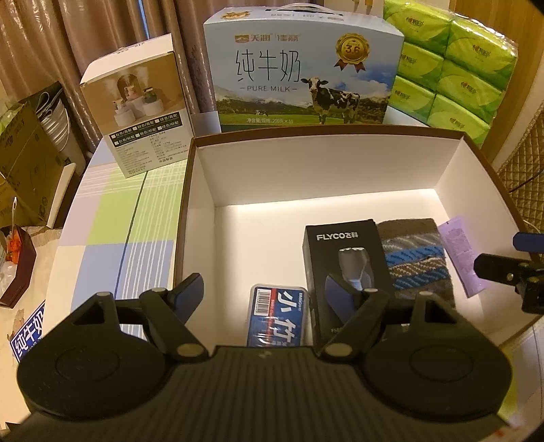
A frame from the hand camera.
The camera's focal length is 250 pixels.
Q1. Ranking the surface at (x=459, y=181) and the surface at (x=313, y=92) by distance from the camera, which comes out farther?
A1. the surface at (x=313, y=92)

Q2. Ranking the surface at (x=292, y=322) and the surface at (x=414, y=146) by distance from the camera, which comes out farther?
A2. the surface at (x=414, y=146)

Q3. Ranking the surface at (x=87, y=115) and the surface at (x=425, y=369) by distance from the camera, which comes out farther?
A3. the surface at (x=87, y=115)

Q4. Find the depth of the surface at (x=76, y=67). Roughly is fine.
A4. 840 mm

Q5. Kindly provide the distance between the surface at (x=414, y=146) and the surface at (x=292, y=322). Roughly is fine.
A5. 245 mm

Q6. Find the distance between the surface at (x=87, y=115) and the surface at (x=425, y=369). Roughly is fine.
A6. 1541 mm

Q7. Now find how far the surface at (x=313, y=92) is from the surface at (x=76, y=67). Roughly is fine.
A7. 1270 mm

